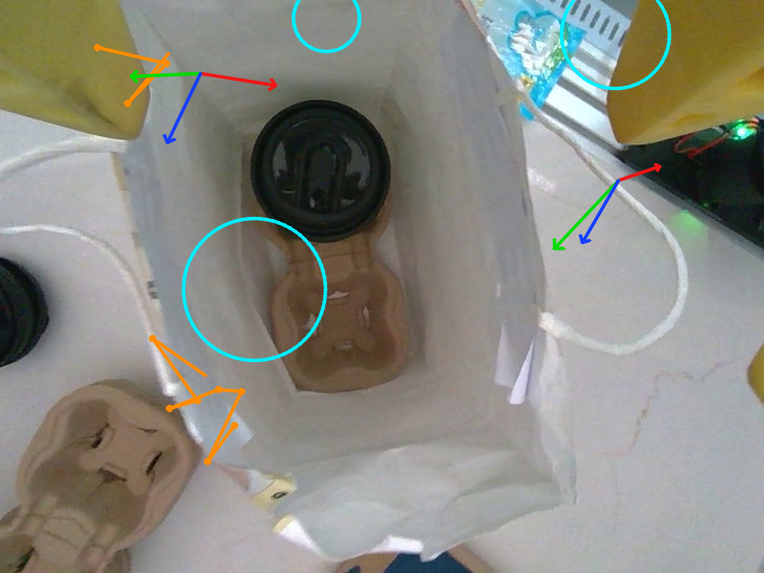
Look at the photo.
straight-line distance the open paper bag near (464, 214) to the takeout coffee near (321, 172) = 4 inches
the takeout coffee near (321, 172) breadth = 3 inches
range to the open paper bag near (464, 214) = 9 inches
